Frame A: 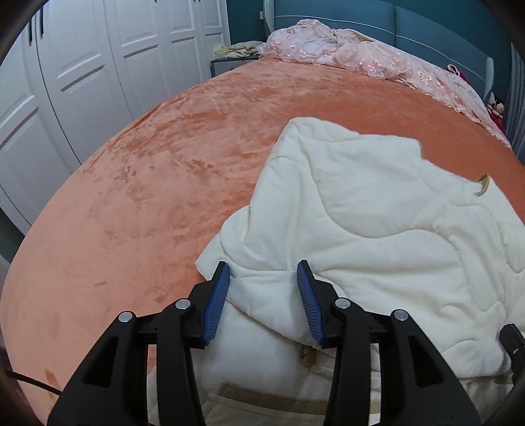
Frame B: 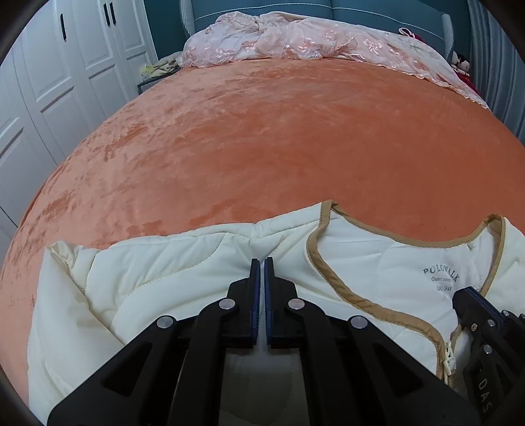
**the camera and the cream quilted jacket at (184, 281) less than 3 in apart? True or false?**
false

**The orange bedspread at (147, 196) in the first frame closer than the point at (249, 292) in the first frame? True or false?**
false

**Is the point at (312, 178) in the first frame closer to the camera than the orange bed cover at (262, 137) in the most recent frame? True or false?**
true

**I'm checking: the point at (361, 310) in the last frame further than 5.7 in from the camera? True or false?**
false

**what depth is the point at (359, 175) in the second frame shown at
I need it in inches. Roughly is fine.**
approximately 6 in

